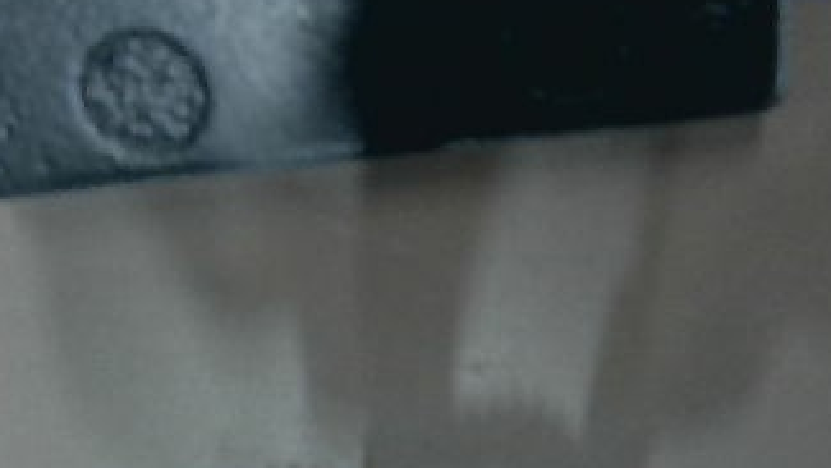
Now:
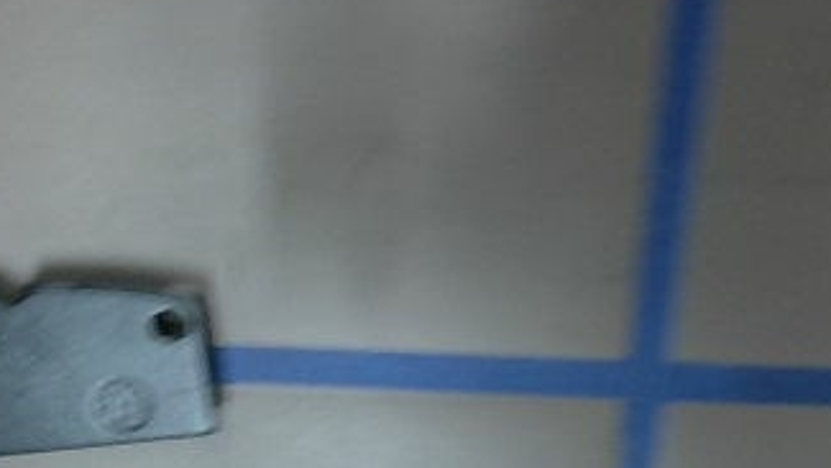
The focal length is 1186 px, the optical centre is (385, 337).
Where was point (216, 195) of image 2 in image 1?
out of view
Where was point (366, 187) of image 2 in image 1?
out of view
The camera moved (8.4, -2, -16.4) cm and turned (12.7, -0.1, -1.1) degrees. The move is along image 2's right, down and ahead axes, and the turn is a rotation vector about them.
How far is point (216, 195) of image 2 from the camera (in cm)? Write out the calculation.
Same point in image 1: out of view, so can't triangulate
Depth ≈ 28.1 cm
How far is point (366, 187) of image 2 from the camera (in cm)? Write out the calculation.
Same point in image 1: out of view, so can't triangulate
Depth ≈ 27.8 cm
